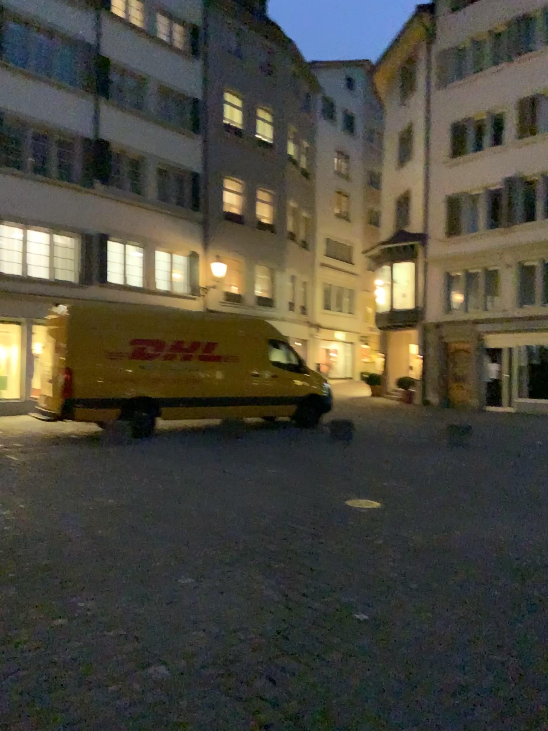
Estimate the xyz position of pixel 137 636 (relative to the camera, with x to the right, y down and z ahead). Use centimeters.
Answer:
(-66, 136, 294)

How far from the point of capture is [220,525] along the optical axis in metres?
4.91

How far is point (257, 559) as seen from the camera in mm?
4105

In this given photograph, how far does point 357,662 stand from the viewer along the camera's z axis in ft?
8.86

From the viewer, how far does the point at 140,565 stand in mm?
3959

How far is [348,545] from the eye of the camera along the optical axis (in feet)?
14.5

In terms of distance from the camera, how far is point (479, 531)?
187 inches

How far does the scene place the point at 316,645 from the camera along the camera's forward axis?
286 cm

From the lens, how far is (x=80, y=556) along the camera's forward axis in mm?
4117

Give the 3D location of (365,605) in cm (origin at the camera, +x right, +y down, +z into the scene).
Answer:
(51, 137, 334)

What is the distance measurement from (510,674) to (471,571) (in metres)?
1.29

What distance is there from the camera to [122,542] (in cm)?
443

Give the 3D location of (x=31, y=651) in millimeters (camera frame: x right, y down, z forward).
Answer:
(-1114, 1354, 2791)

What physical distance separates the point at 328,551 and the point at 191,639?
159 cm
